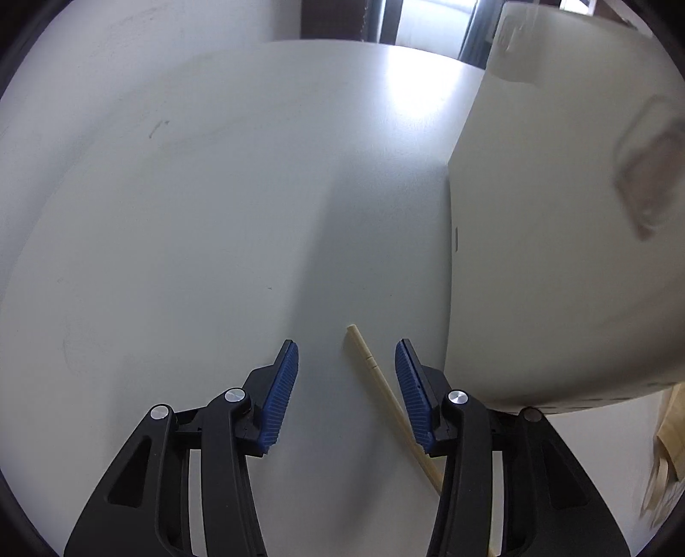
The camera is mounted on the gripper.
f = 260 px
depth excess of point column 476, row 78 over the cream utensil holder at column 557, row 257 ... 30.3 cm.
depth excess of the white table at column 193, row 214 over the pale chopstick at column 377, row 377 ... 3.9 cm.
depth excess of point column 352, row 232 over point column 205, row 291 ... 2.6 cm.
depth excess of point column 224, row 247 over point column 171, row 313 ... 2.3 cm.
